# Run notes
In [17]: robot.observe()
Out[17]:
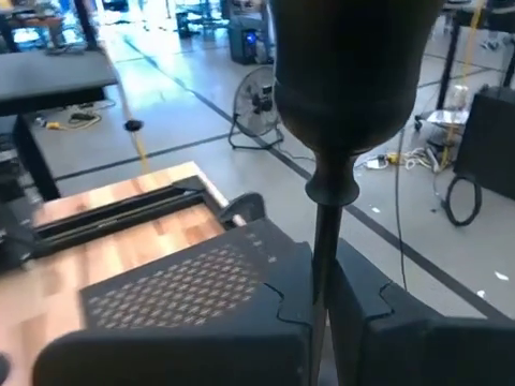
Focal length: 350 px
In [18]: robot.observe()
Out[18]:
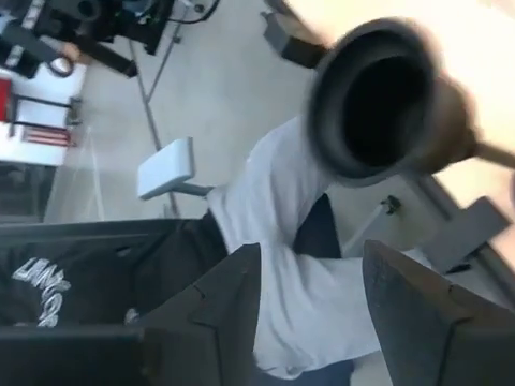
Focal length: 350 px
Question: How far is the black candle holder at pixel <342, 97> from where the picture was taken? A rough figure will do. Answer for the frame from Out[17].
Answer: 7 cm

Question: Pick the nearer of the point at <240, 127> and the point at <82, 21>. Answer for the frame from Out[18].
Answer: The point at <82, 21>

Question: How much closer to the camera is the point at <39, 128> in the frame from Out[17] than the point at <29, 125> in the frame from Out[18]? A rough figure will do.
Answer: 179 cm

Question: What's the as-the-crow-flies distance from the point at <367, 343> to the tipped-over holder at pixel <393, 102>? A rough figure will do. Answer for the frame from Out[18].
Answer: 67 cm

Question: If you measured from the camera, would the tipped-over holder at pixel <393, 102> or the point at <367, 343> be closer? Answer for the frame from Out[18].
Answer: The tipped-over holder at pixel <393, 102>

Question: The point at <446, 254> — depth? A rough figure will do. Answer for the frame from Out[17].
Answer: 166 cm

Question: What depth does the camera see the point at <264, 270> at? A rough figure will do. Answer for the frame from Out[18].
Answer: 73 cm

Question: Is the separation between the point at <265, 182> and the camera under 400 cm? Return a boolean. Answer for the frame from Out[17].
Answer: True

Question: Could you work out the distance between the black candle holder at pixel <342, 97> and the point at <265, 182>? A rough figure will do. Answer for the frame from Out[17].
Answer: 226 cm

